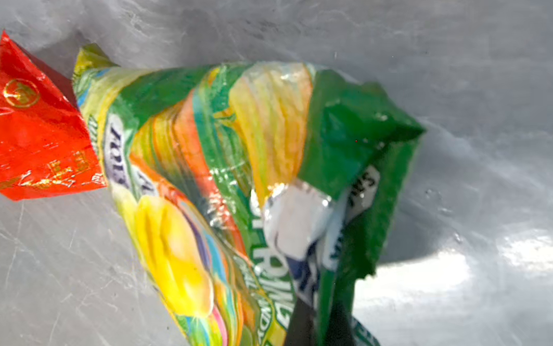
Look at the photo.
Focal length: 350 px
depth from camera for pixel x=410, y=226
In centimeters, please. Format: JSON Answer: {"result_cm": 15.4}
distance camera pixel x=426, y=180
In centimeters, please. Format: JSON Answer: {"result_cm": 14.6}
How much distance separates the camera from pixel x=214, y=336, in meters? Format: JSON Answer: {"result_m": 0.123}
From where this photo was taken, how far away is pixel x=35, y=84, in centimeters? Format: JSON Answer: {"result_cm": 16.8}
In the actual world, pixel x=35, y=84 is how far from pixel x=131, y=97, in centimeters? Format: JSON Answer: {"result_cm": 7.2}
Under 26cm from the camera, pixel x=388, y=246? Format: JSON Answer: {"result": true}
